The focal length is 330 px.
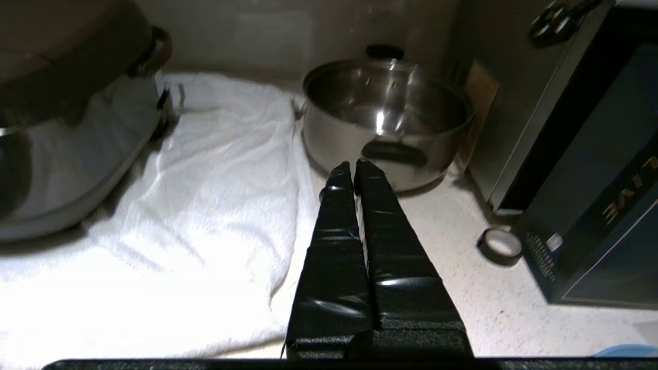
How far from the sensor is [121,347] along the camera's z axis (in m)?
0.29

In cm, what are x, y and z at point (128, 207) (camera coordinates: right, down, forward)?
(-24.6, 3.0, 40.3)

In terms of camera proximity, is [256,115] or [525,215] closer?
[525,215]

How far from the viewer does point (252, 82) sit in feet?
2.17

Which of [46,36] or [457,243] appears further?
[457,243]

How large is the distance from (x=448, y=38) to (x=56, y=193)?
64.8 cm

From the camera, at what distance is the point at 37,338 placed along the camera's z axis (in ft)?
0.95

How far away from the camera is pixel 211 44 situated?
2.101ft

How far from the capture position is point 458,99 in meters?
0.51

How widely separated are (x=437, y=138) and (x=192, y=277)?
0.32m

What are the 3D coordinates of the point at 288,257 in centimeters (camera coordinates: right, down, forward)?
(-4.8, 8.4, 37.7)

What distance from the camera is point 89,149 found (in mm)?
335

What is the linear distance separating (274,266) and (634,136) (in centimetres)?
36.1

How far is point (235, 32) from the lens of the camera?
62.5 cm

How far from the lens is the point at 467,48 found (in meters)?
0.55

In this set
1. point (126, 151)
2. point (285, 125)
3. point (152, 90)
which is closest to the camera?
point (126, 151)

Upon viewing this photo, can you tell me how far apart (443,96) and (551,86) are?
207 mm

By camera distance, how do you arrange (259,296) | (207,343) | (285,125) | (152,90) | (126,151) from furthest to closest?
(285,125) → (152,90) → (126,151) → (259,296) → (207,343)

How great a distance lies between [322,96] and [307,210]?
21.0 centimetres

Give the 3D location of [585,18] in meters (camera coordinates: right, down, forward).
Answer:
(0.230, -0.149, 0.299)

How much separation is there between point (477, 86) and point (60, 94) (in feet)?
1.70

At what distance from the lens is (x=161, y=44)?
46.2 cm

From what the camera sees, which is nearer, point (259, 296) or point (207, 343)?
point (207, 343)
